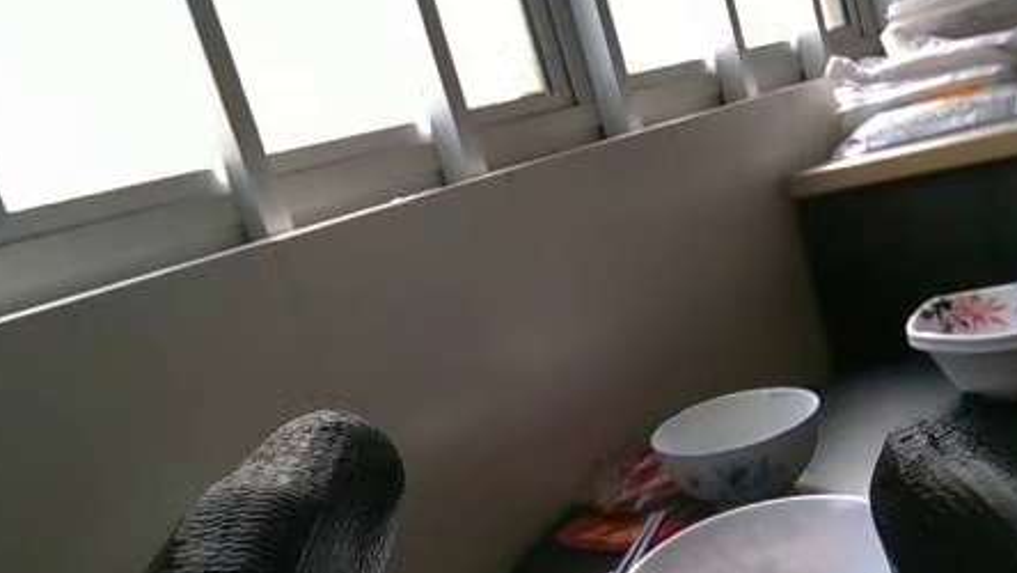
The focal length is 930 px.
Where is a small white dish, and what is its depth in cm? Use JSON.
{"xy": [1015, 340], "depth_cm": 59.6}
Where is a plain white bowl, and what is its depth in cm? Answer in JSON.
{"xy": [761, 443], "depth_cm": 54.5}
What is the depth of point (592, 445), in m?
0.721
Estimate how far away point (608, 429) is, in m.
0.735
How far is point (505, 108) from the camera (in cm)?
80.6
